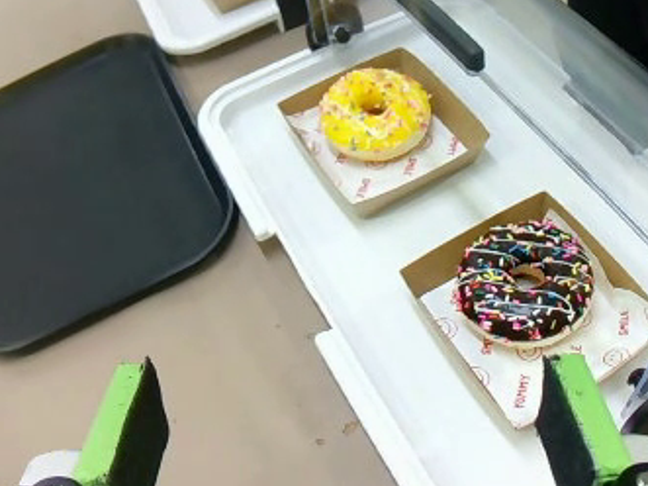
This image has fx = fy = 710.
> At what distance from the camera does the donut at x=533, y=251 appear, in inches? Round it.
19 inches
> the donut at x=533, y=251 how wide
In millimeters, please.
91 millimeters
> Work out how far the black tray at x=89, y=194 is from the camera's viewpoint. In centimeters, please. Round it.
61 centimeters
